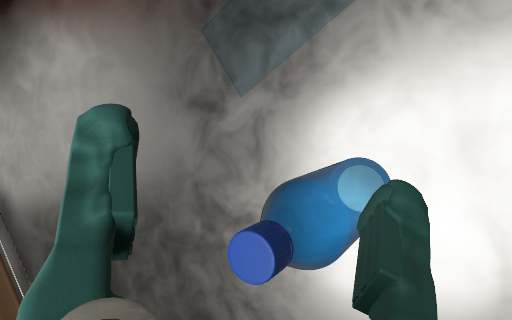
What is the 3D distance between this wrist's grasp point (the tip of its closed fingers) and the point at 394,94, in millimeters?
330

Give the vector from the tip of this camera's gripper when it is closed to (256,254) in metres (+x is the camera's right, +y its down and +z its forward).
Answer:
(0.000, 0.053, 0.108)

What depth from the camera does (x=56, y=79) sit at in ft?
2.283

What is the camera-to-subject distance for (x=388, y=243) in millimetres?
100

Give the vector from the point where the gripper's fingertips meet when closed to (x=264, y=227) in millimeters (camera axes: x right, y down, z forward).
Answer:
(5, 38, 118)

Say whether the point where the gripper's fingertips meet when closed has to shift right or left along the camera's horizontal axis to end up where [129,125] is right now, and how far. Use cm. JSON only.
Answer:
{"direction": "left", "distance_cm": 3.4}

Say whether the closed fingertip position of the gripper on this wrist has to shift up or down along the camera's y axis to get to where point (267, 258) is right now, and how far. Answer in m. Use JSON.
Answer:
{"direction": "down", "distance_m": 0.054}

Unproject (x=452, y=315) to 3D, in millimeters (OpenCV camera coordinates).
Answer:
(204, 161, 405)

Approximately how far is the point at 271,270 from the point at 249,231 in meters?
0.026

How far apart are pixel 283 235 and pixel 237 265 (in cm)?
3.4

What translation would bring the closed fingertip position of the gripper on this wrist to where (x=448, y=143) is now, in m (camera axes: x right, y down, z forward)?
(0.192, -0.020, 0.266)

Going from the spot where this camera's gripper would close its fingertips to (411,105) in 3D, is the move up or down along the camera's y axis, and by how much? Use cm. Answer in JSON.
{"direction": "up", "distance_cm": 6.0}

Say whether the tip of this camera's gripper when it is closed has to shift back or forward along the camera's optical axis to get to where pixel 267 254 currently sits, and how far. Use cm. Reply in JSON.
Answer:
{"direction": "forward", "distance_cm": 10.4}

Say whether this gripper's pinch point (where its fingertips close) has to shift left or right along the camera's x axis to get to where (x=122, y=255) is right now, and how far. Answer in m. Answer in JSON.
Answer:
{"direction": "left", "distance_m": 0.031}

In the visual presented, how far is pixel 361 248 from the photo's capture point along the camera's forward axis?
0.114 m

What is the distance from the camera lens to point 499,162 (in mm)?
369

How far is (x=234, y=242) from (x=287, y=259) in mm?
35

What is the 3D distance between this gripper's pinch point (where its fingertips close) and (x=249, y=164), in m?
0.388

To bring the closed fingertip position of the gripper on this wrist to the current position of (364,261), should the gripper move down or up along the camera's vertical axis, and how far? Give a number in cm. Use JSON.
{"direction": "down", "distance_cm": 2.4}

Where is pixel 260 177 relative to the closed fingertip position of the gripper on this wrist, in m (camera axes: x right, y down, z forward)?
(0.005, 0.019, 0.381)
